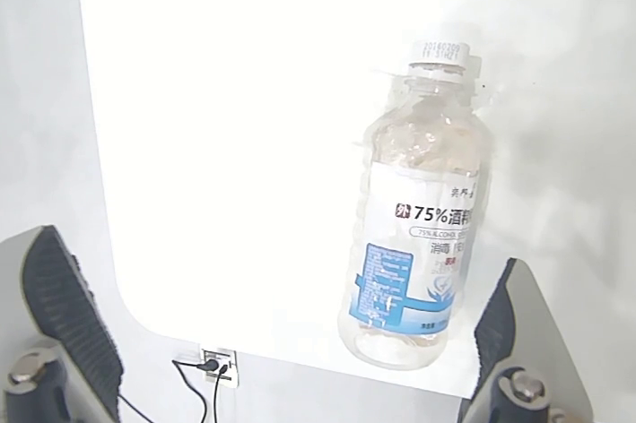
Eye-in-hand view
> Guess the length of the bottle.
~177 millimetres
> Planning a pinch grasp on the bottle: how wide is it?
~58 millimetres
> Sanity check: how long is the blue-and-white label really?
~87 millimetres
